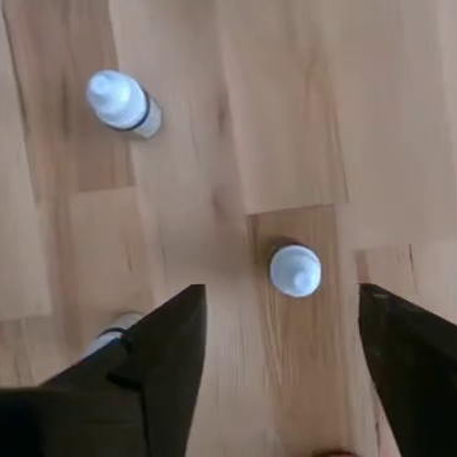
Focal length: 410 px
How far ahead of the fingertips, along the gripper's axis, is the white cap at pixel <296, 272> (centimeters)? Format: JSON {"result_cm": 3.2}
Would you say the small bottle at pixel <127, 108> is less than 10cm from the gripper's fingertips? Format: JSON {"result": true}
